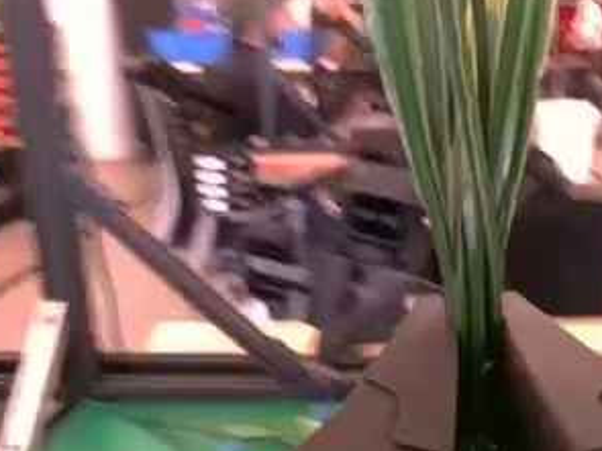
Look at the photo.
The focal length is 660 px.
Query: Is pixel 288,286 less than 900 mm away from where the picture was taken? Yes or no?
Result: yes
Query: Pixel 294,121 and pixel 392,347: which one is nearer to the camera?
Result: pixel 392,347
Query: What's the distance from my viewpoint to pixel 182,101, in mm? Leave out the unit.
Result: 2086
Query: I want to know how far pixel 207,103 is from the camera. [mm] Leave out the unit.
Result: 2110
